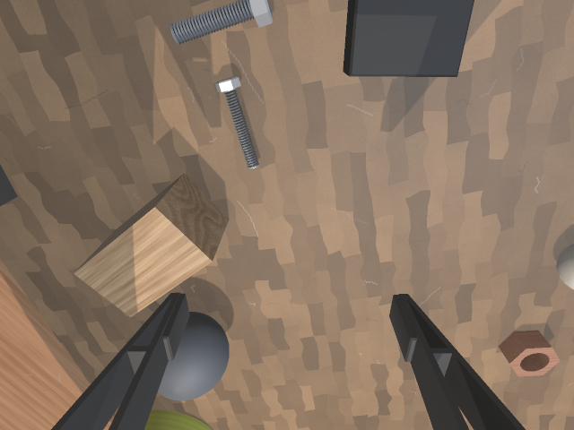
Input: How far is the ball displaced vertically from the end effector's aim, in the end effector frame? A rough figure will do.
Output: About 73 mm down.
Input: How far is the bolt at pixel 221,20 displaced vertically from the end effector's aim, in the end effector frame? A rough figure will do.
Output: About 84 mm up.
Input: How far is the bolt at pixel 239,118 displaced vertically from the end effector's aim, in the end effector frame? A rough figure will do.
Output: About 46 mm up.
Input: How far is the block at pixel 405,38 displaced vertically from the end effector's aim, in the end effector frame? A rough figure will do.
Output: About 78 mm up.
